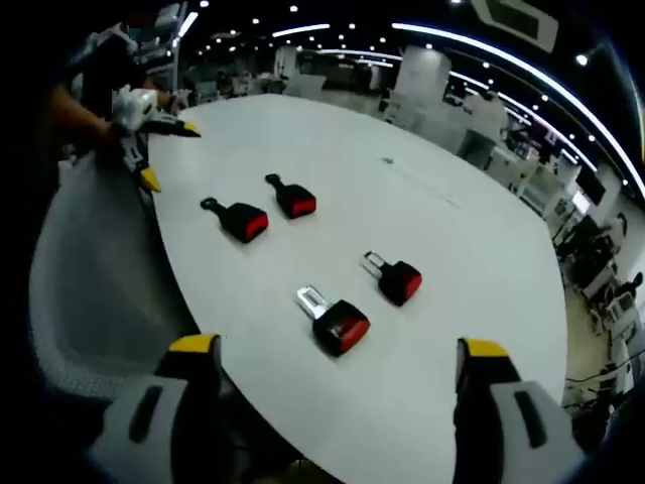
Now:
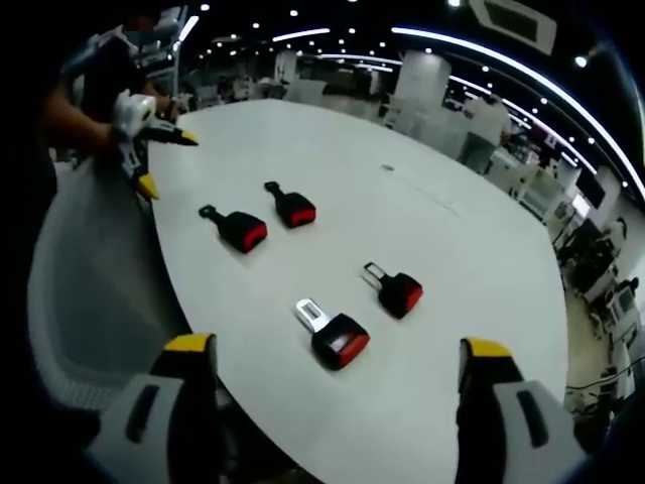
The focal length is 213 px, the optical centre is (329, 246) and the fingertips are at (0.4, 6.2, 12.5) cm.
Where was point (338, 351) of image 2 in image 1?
[339, 337]
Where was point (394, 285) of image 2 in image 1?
[393, 273]
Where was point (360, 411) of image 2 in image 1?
[362, 399]
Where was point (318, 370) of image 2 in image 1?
[320, 356]
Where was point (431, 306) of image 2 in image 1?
[431, 293]
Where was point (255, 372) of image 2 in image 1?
[257, 360]
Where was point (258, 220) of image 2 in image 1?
[259, 211]
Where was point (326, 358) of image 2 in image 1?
[327, 344]
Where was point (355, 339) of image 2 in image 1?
[355, 325]
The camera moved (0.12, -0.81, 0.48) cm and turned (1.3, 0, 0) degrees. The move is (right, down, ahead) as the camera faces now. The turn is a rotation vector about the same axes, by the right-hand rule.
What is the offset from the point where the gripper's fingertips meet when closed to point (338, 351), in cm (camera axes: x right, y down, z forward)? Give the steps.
In image 1: (339, 337)
Lens distortion: small
Corrected for the turn = (339, 337) rotated by (-1.3, 0, 0) degrees = (339, 343)
Disparity in y = 343 − 351 = -8 px, too small to triangulate
Estimated depth ≈ 18.9 cm
Right of the camera ≈ 0.9 cm
Down from the camera ≈ 10.1 cm
From the fingertips = (right, down, depth) − fingertips = (0.9, 10.1, 18.9) − (0.4, 6.2, 12.5) = (0.5, 3.9, 6.4) cm
Between the fingers? no
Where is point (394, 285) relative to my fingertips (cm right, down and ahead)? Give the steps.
In image 1: (393, 273)
Lens distortion: small
Corrected for the turn = (393, 273) rotated by (-1.3, 0, 0) degrees = (393, 278)
Disparity in y = 278 − 285 = -7 px, too small to triangulate
Estimated depth ≈ 25.6 cm
Right of the camera ≈ 8.2 cm
Down from the camera ≈ 4.9 cm
From the fingertips = (right, down, depth) − fingertips = (8.2, 4.9, 25.6) − (0.4, 6.2, 12.5) = (7.8, -1.3, 13.1) cm
Between the fingers? no
